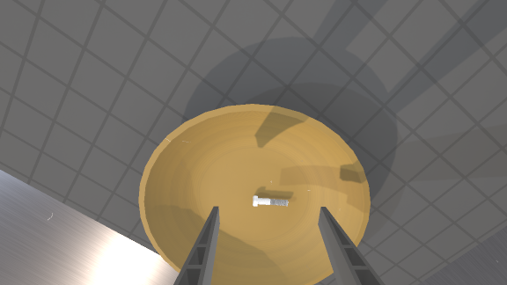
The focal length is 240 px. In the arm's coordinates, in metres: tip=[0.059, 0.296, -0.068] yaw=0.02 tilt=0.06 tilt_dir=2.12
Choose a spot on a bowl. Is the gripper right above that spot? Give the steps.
Bowl: at (243, 170)
Spot straight below the gripper: (267, 187)
Error right in the picture ≈ -0.015 m
Error up in the picture ≈ 0.011 m
Picture right, in the arm's axes = (cos(yaw), sin(yaw)) = (cos(0.02), sin(0.02)) = (1.000, 0.020)
Picture up, in the arm's axes = (-sin(yaw), cos(yaw)) = (-0.020, 1.000)
Move = error right × picture right + error up × picture up = -0.015 × (1.000, 0.020) + 0.011 × (-0.020, 1.000) = (-0.015, 0.011) m
Goal = tip + move = (0.059, 0.296) + (-0.015, 0.011) = (0.044, 0.307) m
Distance to move = √((-0.015)² + 0.011²) = 0.019 m
Lined up (within 0.02 m)? 0.019 < 0.02, so yes
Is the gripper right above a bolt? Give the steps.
Bolt: at (268, 201)
Spot straight below the gripper: (267, 187)
Error right in the picture ≈ 0.001 m
Error up in the picture ≈ -0.008 m
Picture right, in the arm's axes = (cos(yaw), sin(yaw)) = (cos(0.02), sin(0.02)) = (1.000, 0.020)
Picture up, in the arm's axes = (-sin(yaw), cos(yaw)) = (-0.020, 1.000)
Move = error right × picture right + error up × picture up = 0.001 × (1.000, 0.020) + (-0.008) × (-0.020, 1.000) = (0.001, -0.008) m
Goal = tip + move = (0.059, 0.296) + (0.001, -0.008) = (0.060, 0.288) m
Distance to move = √(0.001² + (-0.008)²) = 0.008 m
Lined up (within 0.02 m)? 0.008 < 0.02, so yes
